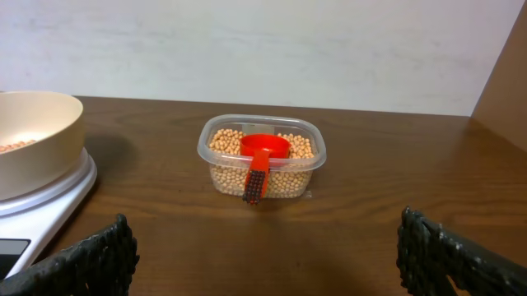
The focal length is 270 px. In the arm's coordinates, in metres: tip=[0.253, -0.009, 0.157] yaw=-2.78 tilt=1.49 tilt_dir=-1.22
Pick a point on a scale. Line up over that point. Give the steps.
Scale: at (35, 212)
Where the gripper would land: below the image
Offset right in the image ~ -0.230 m
Offset up in the image ~ 0.143 m
Image right, in the arm's axes = (cos(yaw), sin(yaw)) = (cos(-2.78), sin(-2.78)) = (-0.935, -0.354)
Image up, in the arm's axes = (-sin(yaw), cos(yaw)) = (0.354, -0.935)
Move = offset right * image right + offset up * image up = -0.230 * (-0.935, -0.354) + 0.143 * (0.354, -0.935) = (0.266, -0.052) m
New position = tip + move = (0.253, -0.009) + (0.266, -0.052) = (0.519, -0.061) m
Length of the move = sqrt(0.266**2 + (-0.052)**2) = 0.271 m
Lined up before the move (within 0.02 m)? 0.271 >= 0.02, so no
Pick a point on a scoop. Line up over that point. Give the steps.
Scoop: at (257, 143)
Where the gripper would land: below the image
Offset right in the image ~ -0.001 m
Offset up in the image ~ 0.247 m
Image right, in the arm's axes = (cos(yaw), sin(yaw)) = (cos(-2.78), sin(-2.78)) = (-0.935, -0.354)
Image up, in the arm's axes = (-sin(yaw), cos(yaw)) = (0.354, -0.935)
Move = offset right * image right + offset up * image up = -0.001 * (-0.935, -0.354) + 0.247 * (0.354, -0.935) = (0.088, -0.231) m
New position = tip + move = (0.253, -0.009) + (0.088, -0.231) = (0.341, -0.240) m
Length of the move = sqrt(0.088**2 + (-0.231)**2) = 0.247 m
Lined up before the move (within 0.02 m)? 0.247 >= 0.02, so no
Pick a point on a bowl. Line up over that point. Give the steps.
Bowl: at (41, 114)
Where the gripper would land: below the image
Offset right in the image ~ -0.285 m
Offset up in the image ~ 0.258 m
Image right, in the arm's axes = (cos(yaw), sin(yaw)) = (cos(-2.78), sin(-2.78)) = (-0.935, -0.354)
Image up, in the arm's axes = (-sin(yaw), cos(yaw)) = (0.354, -0.935)
Move = offset right * image right + offset up * image up = -0.285 * (-0.935, -0.354) + 0.258 * (0.354, -0.935) = (0.358, -0.140) m
New position = tip + move = (0.253, -0.009) + (0.358, -0.140) = (0.611, -0.149) m
Length of the move = sqrt(0.358**2 + (-0.140)**2) = 0.384 m
Lined up before the move (within 0.02 m)? 0.384 >= 0.02, so no
